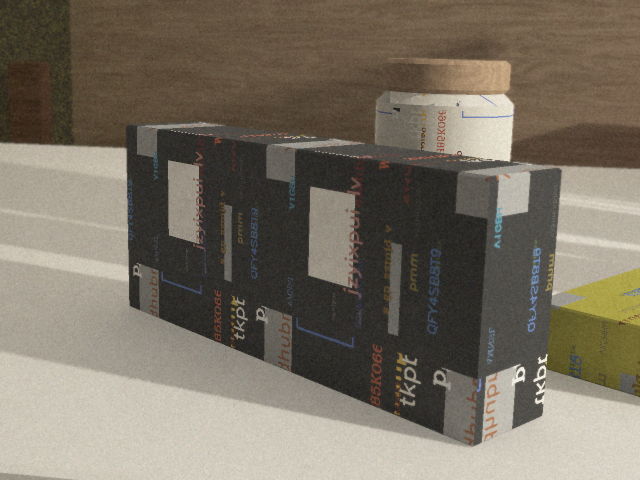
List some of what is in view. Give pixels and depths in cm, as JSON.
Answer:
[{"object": "box", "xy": [353, 265], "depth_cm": 31.4}]

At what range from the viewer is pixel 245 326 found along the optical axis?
36.4 centimetres

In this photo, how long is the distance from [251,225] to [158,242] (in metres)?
0.07

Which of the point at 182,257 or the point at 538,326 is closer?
the point at 538,326

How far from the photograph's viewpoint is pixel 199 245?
38.1cm

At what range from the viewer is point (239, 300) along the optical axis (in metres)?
0.36

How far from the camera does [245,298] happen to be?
14.26 inches

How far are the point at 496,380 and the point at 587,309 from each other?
0.08 m

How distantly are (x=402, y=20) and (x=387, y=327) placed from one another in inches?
116.50

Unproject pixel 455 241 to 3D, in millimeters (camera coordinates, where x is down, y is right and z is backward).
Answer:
(0, 42, -280)

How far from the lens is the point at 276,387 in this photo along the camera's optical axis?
0.33 metres

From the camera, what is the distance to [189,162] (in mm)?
379

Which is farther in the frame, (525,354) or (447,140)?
(447,140)

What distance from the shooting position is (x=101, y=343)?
0.38 metres

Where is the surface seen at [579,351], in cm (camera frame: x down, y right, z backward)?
(4.2, 9.9, -34.6)

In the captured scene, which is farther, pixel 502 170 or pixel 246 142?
pixel 246 142

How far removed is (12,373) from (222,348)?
0.270 ft

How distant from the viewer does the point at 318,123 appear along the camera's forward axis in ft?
11.00
